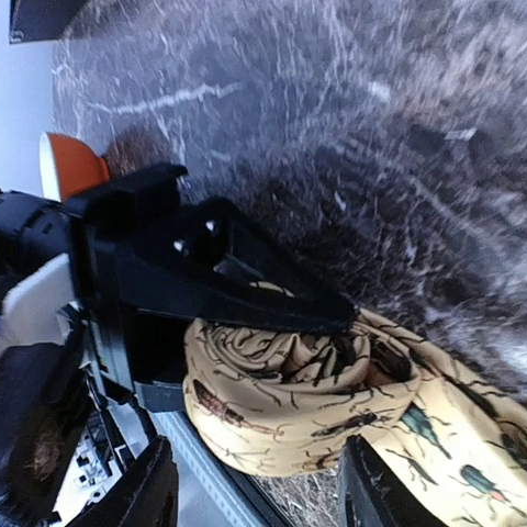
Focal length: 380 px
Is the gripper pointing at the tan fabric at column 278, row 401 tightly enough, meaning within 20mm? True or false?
true
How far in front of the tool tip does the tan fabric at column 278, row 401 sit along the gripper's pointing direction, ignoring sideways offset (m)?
0.013m
